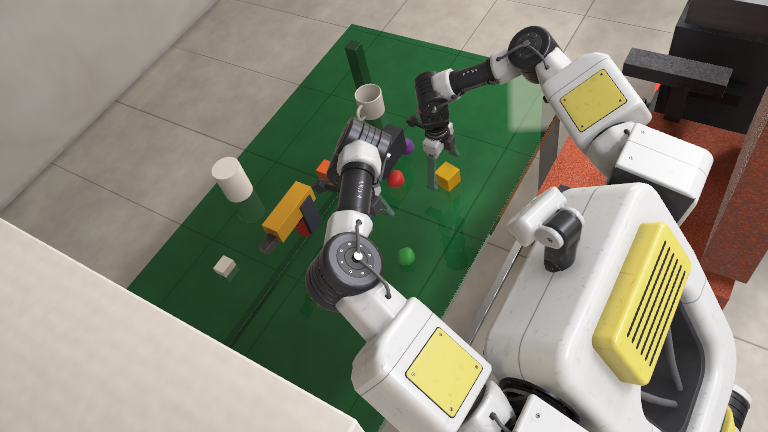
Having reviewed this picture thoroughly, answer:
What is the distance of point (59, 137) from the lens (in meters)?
3.321

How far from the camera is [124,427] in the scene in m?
0.302

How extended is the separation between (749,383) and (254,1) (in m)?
3.330

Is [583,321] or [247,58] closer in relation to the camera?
[583,321]

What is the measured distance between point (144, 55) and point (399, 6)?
1.523m

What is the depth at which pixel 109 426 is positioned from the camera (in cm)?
30.4

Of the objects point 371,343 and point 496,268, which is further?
point 496,268

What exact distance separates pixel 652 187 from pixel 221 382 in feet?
3.081

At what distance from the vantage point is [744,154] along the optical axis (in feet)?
5.097

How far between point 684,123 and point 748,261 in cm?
64.1

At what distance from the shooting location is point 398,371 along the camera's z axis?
0.877m

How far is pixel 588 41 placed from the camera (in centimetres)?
314.7

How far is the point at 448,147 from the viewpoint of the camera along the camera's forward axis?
1.692 m

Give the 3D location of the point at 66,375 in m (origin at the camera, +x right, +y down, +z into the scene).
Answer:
(-0.168, 0.084, 0.325)

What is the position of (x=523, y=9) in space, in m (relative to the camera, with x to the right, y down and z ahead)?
(0.767, -1.135, 3.378)

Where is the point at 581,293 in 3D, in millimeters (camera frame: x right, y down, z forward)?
(301, 118, 938)

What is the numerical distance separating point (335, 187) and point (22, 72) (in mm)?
2496

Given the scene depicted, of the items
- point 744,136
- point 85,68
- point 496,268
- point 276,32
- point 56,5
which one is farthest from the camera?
point 276,32

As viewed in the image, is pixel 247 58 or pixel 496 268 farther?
pixel 247 58

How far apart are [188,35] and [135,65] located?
15.53 inches

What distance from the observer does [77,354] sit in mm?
331

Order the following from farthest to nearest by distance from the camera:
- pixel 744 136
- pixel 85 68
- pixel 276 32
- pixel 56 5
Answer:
pixel 276 32
pixel 85 68
pixel 56 5
pixel 744 136

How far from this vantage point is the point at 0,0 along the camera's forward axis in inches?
111.61
